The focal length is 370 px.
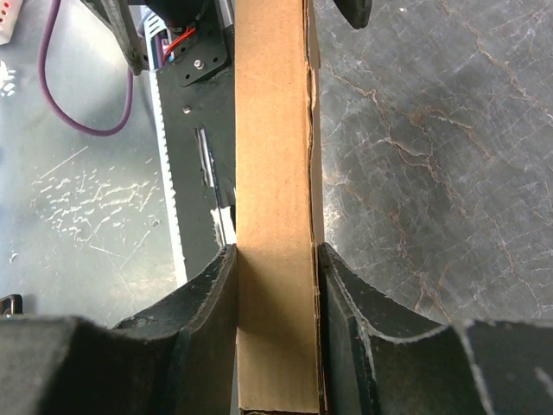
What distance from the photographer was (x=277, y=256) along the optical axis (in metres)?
0.13

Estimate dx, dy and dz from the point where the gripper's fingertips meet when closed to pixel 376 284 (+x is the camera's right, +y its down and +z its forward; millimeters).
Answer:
(79, 45, 147)

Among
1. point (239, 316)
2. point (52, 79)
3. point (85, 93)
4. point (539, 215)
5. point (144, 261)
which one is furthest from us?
point (52, 79)

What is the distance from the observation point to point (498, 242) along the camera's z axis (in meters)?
0.26

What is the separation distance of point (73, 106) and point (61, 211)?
0.15 metres

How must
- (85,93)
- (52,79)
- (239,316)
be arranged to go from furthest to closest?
1. (52,79)
2. (85,93)
3. (239,316)

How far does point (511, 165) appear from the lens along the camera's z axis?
10.56 inches

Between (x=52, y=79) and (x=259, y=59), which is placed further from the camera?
(x=52, y=79)

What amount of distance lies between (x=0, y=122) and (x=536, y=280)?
77.7 centimetres

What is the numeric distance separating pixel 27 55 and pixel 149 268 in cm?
49.0

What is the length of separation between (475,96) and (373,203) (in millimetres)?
115

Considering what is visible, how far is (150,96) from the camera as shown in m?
0.46

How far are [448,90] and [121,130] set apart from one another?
1.251 ft

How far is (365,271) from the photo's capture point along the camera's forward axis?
0.993 feet

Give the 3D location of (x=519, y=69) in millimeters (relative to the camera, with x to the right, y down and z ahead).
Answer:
(184, -104, 278)

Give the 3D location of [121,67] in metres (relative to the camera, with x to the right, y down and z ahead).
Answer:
(-0.210, -0.189, 0.506)

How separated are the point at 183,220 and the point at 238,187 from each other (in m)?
0.27

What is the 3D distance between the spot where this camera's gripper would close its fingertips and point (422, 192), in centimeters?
18.7

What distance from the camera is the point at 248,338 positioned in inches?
5.25

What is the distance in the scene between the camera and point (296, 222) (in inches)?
5.28

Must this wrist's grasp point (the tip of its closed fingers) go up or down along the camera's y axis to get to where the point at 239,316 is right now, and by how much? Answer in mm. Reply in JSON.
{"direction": "down", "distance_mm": 22}

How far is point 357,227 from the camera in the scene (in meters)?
0.31

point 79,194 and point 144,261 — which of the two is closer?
point 144,261

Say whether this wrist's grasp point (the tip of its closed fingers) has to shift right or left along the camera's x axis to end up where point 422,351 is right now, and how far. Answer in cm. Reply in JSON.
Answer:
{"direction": "right", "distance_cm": 1.6}

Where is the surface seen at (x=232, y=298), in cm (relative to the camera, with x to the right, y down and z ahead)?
(-1.4, 2.9, 11.9)

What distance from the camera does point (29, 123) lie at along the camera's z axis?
23.19 inches

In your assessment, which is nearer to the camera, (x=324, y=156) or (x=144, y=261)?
(x=324, y=156)
